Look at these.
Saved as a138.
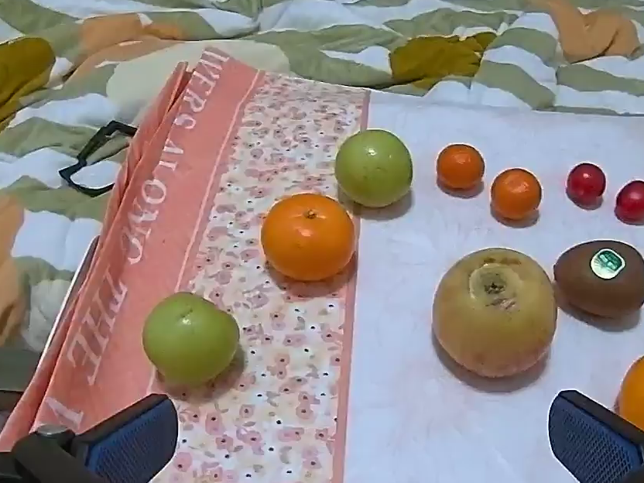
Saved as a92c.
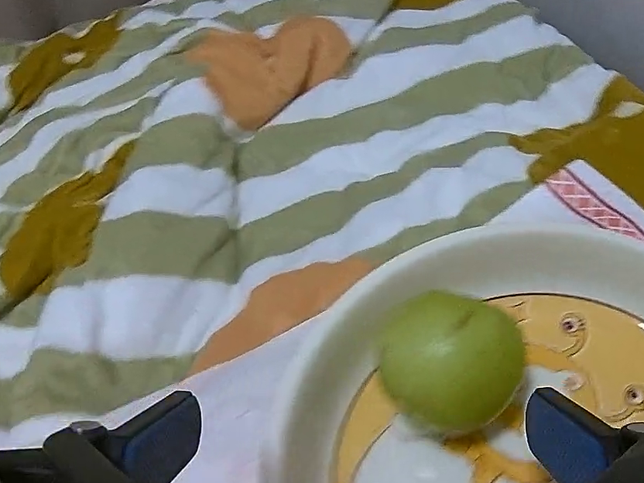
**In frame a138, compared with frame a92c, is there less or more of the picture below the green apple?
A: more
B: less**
A: more

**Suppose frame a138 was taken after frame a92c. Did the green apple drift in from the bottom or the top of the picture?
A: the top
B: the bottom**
B: the bottom

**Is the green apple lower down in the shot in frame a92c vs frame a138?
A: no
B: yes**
B: yes

